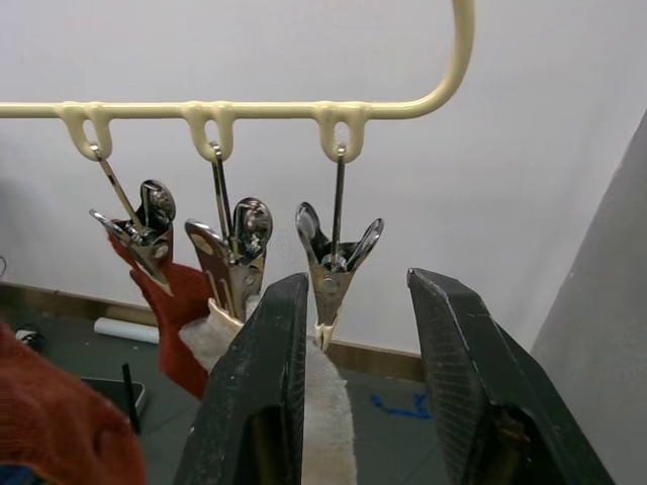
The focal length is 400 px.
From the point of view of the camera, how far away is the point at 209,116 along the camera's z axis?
19.1 centimetres

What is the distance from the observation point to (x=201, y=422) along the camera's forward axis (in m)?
0.060

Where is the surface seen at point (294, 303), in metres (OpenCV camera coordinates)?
(-0.006, 0.013, 0.081)

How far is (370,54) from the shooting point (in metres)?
0.754

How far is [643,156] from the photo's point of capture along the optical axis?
0.672 meters

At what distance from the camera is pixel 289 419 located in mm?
62

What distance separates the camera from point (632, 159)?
693 millimetres

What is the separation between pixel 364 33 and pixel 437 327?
0.776m

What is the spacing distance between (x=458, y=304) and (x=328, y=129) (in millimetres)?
133

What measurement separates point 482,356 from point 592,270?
0.878 metres

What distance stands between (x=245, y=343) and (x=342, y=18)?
0.794 metres

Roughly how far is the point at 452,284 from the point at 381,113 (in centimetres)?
12.2

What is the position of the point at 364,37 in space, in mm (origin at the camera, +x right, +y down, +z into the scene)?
(77, -383, 744)

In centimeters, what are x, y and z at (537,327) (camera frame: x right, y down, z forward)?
(51.9, 21.5, 94.9)

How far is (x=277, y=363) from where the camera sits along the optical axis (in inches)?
2.63

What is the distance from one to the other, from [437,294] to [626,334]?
81.1 centimetres

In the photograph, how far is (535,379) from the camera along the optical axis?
0.064 m

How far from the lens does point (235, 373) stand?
0.066 metres
